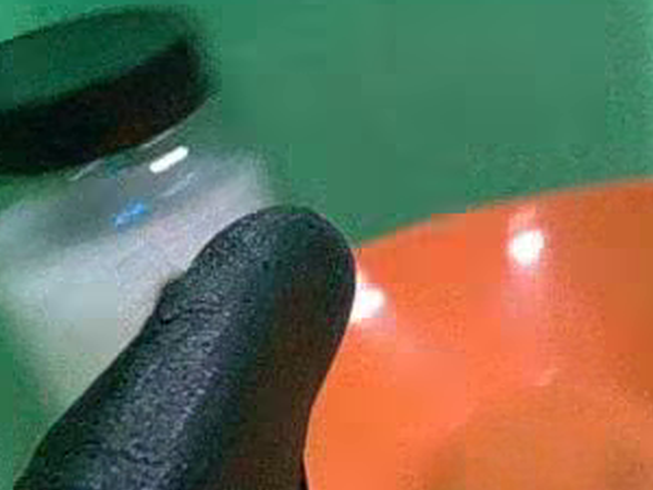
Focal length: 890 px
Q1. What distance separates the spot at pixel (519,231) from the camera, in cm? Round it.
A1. Looks like 34 cm.

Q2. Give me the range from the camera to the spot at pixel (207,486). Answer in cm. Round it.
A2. Roughly 7 cm.

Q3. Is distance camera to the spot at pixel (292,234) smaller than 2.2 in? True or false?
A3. False

